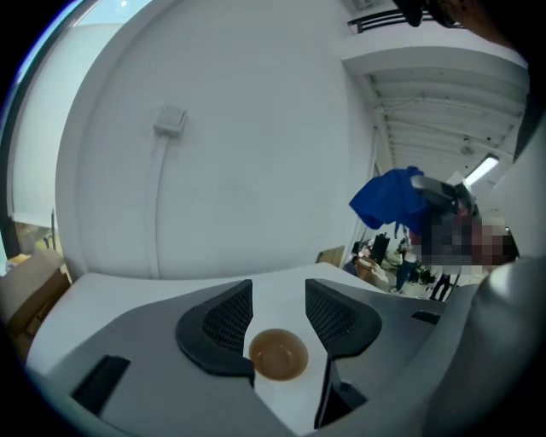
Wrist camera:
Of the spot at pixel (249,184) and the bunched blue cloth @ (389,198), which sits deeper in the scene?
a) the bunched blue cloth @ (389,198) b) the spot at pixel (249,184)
b) the spot at pixel (249,184)
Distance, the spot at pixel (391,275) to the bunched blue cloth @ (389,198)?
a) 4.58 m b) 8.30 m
a) 4.58 m
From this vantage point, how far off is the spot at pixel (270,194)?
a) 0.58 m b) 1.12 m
a) 0.58 m
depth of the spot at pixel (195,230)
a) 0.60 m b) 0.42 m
b) 0.42 m
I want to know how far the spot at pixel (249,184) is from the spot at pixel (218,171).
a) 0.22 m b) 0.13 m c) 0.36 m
b) 0.13 m
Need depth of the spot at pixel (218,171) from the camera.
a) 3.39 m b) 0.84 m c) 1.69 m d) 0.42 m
d) 0.42 m
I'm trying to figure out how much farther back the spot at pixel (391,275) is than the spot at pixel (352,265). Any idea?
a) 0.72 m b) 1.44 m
b) 1.44 m
